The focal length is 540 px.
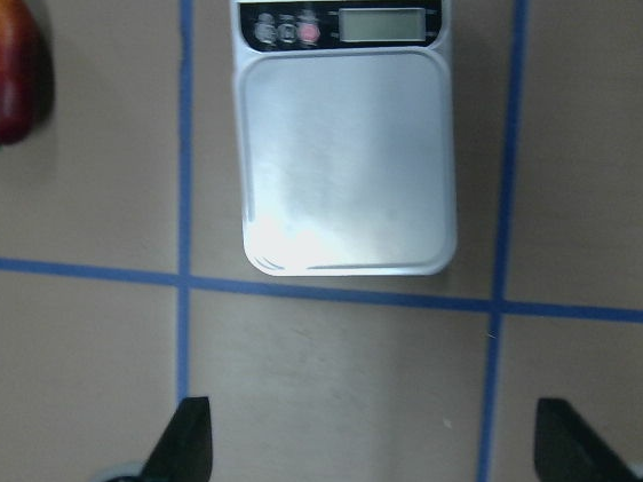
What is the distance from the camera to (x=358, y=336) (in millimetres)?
428

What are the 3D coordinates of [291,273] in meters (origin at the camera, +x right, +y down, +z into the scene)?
(-0.021, 0.023, 0.379)

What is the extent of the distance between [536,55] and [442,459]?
328 mm

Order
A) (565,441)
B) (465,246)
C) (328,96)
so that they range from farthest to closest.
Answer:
(465,246) → (328,96) → (565,441)

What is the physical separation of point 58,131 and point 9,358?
0.190 meters

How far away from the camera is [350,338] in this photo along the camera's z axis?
1.403 ft

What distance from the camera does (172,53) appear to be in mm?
384

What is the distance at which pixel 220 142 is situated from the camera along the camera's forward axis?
39.6cm

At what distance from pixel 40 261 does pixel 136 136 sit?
12.6 cm

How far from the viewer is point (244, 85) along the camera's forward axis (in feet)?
1.170

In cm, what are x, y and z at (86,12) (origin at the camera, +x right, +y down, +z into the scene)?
(-16.7, -16.3, 37.9)

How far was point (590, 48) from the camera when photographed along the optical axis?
38.0 cm

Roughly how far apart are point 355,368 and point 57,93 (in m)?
0.308

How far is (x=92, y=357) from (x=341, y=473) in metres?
0.226

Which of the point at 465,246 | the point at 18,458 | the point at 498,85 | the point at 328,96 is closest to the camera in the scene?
the point at 328,96

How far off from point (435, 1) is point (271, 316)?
25.5 centimetres

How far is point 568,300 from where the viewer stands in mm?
420

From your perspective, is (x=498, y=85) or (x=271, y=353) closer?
(x=498, y=85)

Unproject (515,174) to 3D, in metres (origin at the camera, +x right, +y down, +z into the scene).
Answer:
(0.147, -0.050, 0.404)

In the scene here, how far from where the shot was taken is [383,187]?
1.189ft

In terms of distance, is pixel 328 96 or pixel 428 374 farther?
pixel 428 374

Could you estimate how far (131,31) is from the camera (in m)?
0.381

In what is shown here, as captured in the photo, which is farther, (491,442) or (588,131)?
(491,442)
